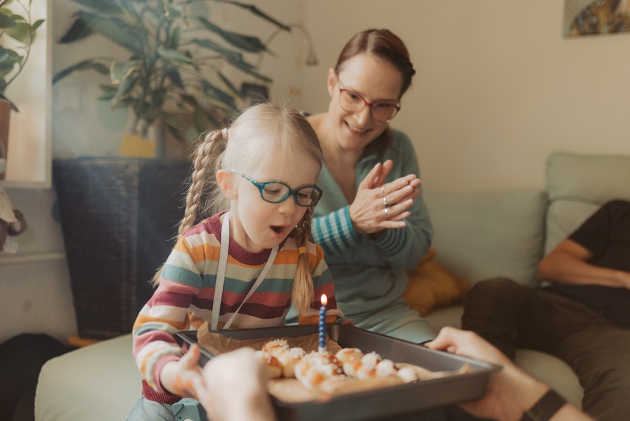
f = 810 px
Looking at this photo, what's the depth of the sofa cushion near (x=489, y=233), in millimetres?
2402 mm

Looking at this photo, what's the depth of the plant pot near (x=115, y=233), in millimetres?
2031 mm

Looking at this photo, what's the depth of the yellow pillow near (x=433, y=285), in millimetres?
2245 mm

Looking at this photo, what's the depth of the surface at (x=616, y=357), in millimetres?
1822 mm

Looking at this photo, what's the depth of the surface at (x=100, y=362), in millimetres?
1798 mm

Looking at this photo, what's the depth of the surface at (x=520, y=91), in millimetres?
2573 mm

